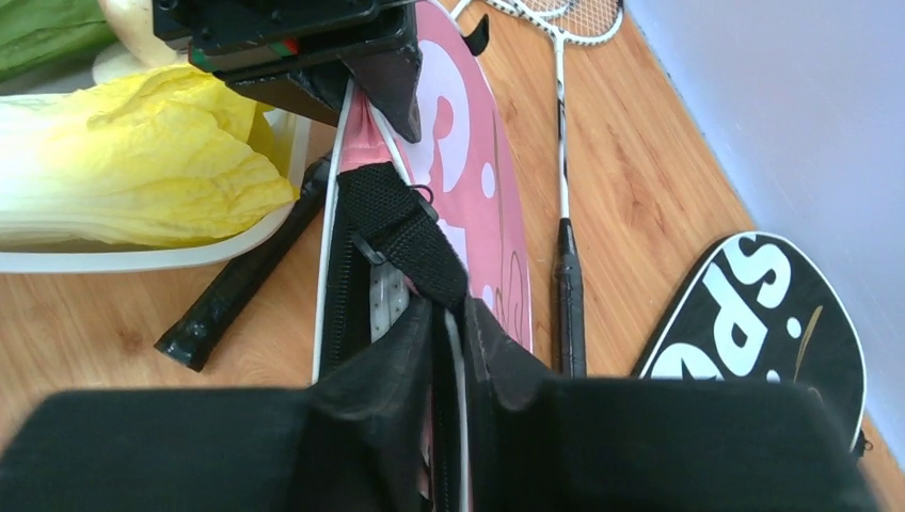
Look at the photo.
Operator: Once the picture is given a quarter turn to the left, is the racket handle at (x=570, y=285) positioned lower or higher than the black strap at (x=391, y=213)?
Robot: Higher
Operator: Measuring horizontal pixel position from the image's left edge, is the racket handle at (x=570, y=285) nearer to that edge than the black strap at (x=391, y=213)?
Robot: No
